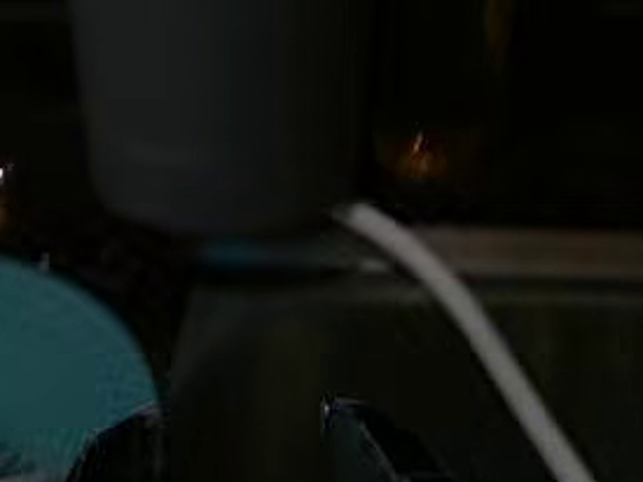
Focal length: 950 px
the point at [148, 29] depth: 328 mm
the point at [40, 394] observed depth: 241 mm
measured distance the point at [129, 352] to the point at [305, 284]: 150 mm
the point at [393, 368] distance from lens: 385 mm
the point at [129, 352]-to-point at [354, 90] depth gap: 120 mm
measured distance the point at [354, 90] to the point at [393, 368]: 111 mm
